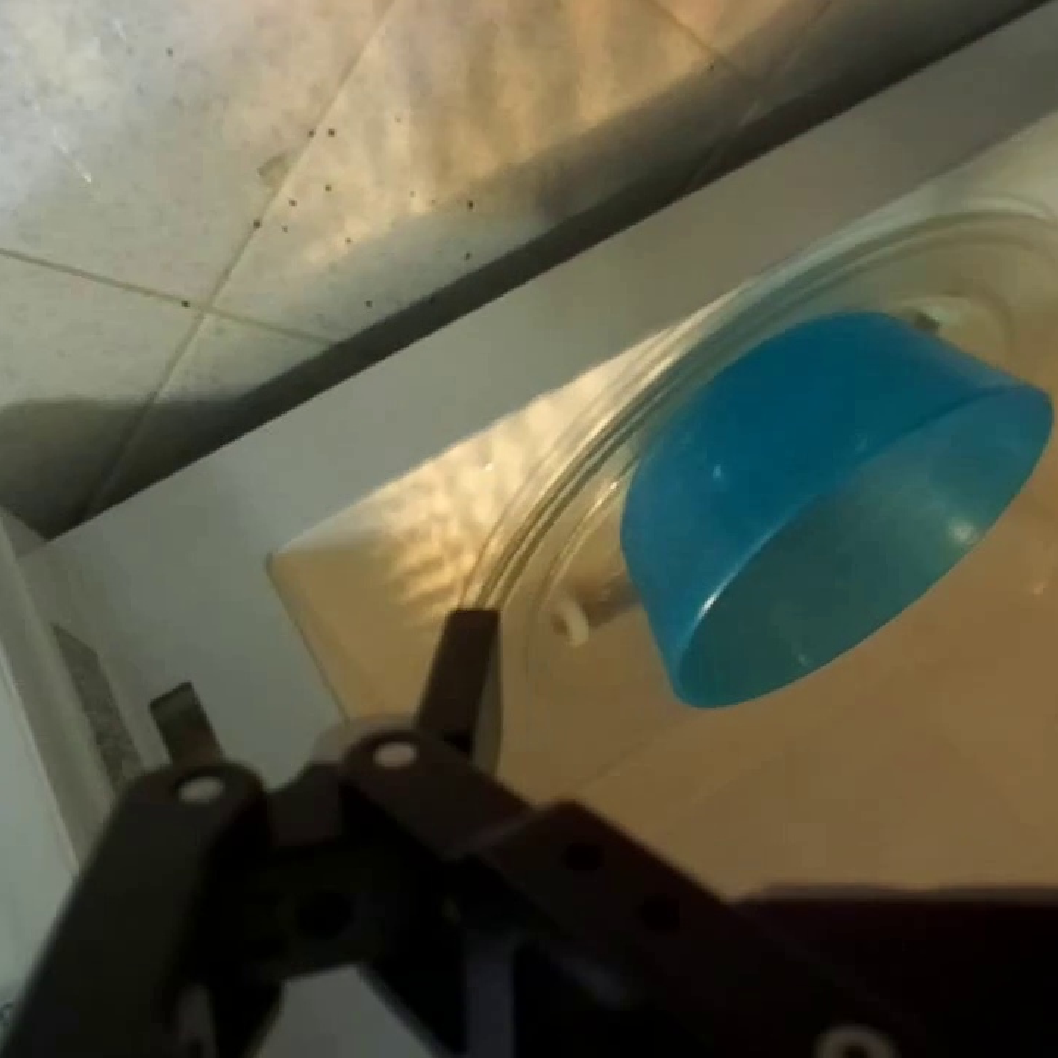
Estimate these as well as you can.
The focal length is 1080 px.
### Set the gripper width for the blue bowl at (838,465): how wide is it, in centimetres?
9.7

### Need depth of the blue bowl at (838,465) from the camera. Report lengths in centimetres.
23.2

